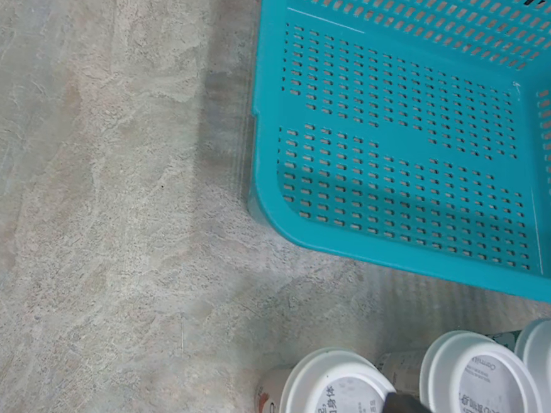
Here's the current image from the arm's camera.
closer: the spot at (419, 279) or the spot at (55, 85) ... spot at (55, 85)
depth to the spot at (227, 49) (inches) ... 13.6
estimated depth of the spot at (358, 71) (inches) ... 15.5
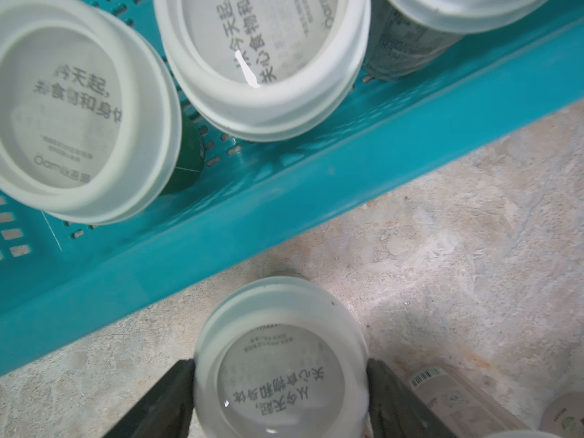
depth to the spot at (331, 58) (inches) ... 2.9
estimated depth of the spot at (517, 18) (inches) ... 3.1
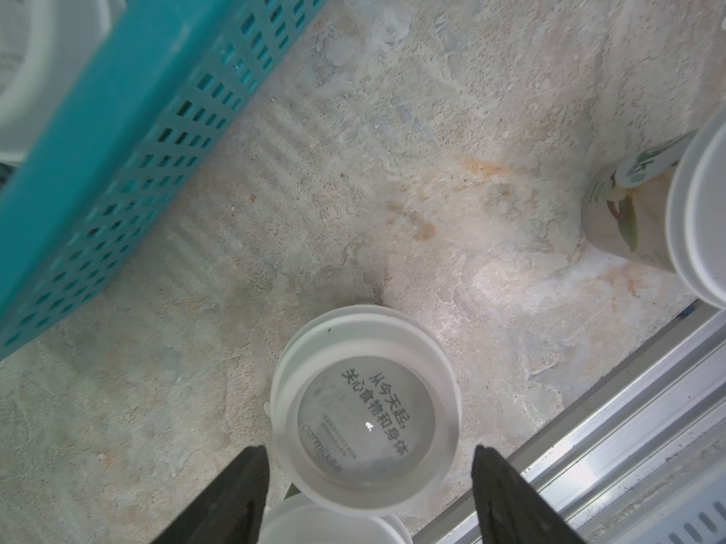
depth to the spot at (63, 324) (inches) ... 7.0
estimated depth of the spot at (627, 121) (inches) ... 6.0
